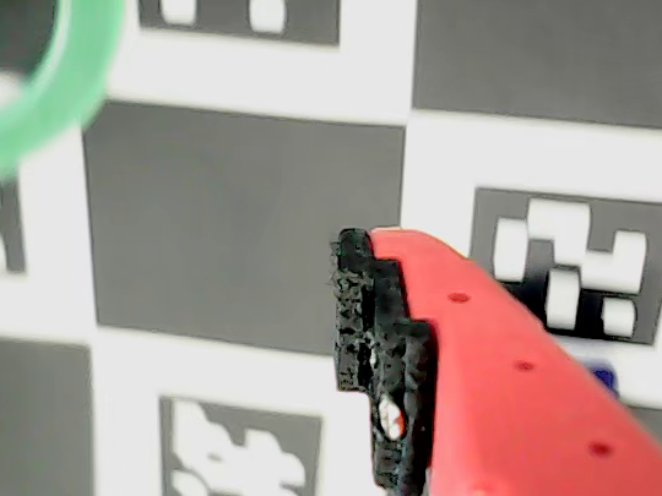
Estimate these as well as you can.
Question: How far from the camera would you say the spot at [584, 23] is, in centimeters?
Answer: 12.4

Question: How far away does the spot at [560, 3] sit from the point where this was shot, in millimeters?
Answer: 123

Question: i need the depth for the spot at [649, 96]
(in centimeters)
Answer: 12.7

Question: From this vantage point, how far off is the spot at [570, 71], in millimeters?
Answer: 127

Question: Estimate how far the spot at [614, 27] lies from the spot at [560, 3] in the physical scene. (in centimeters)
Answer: 0.9

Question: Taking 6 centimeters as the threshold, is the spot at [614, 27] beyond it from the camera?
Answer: Yes.

